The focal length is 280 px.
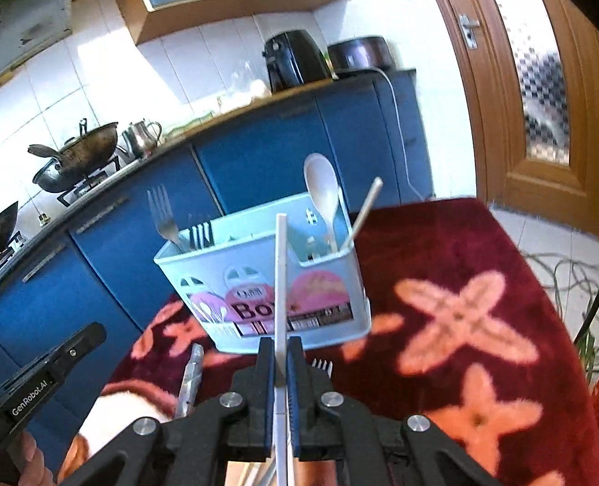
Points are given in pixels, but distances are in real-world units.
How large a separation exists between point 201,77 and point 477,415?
1.41 m

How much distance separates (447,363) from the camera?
206mm

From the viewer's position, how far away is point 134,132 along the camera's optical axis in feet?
2.85

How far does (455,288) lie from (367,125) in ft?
3.17

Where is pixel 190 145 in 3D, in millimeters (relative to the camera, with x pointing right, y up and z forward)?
(-276, 262, 663)

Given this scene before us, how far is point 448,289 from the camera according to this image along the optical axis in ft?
0.93

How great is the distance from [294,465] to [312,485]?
2.2 cm

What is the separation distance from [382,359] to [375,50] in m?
1.40

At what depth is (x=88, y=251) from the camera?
1.767 ft

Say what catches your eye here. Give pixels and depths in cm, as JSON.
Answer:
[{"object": "white chopstick", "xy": [280, 285], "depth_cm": 12.1}]

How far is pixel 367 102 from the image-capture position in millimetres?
1048

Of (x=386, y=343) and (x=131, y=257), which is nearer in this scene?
(x=386, y=343)

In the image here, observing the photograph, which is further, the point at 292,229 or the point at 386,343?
the point at 292,229

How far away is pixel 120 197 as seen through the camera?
0.57 m

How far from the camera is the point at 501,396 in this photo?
0.509ft

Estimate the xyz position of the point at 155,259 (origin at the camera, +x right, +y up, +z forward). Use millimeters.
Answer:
(-145, -14, 256)

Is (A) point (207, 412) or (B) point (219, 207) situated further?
(B) point (219, 207)

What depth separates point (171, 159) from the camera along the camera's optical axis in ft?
2.09
